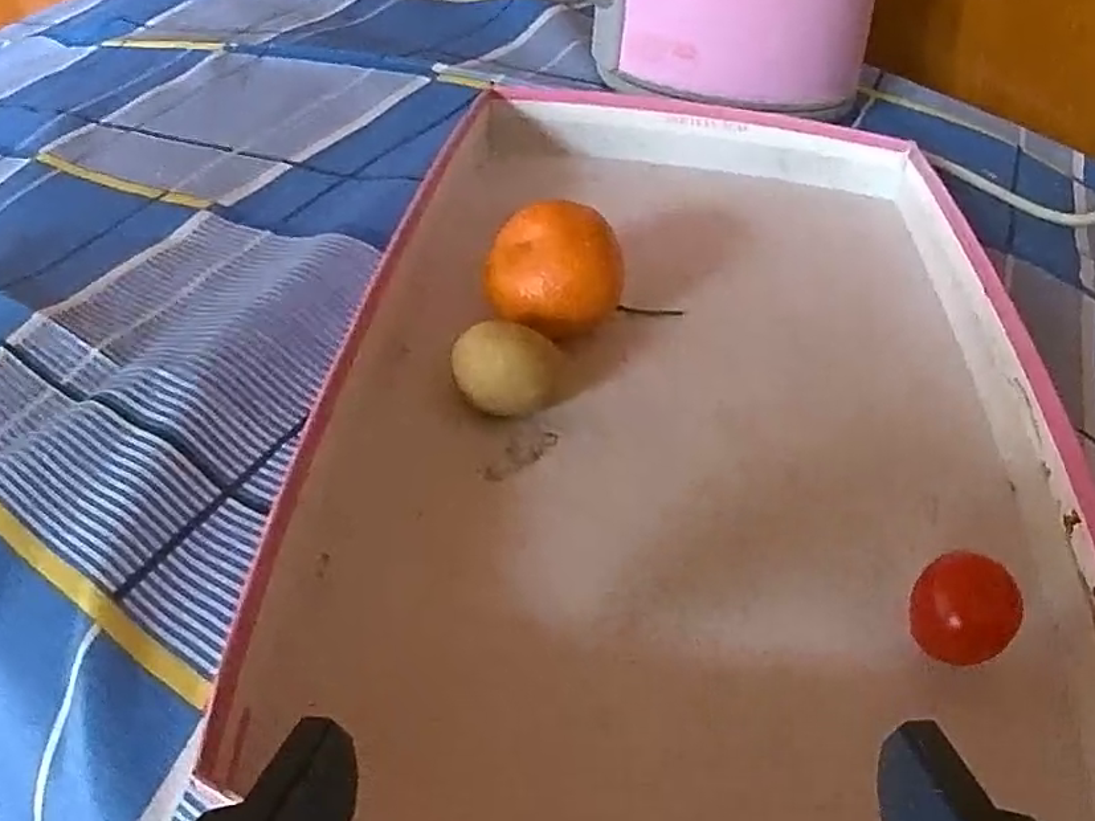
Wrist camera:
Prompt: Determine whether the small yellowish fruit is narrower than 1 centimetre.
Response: no

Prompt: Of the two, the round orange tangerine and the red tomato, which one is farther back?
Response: round orange tangerine

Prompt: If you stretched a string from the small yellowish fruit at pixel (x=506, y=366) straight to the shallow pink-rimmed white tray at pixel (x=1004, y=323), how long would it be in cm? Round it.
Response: 15

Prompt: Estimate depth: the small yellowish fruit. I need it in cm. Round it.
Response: 20

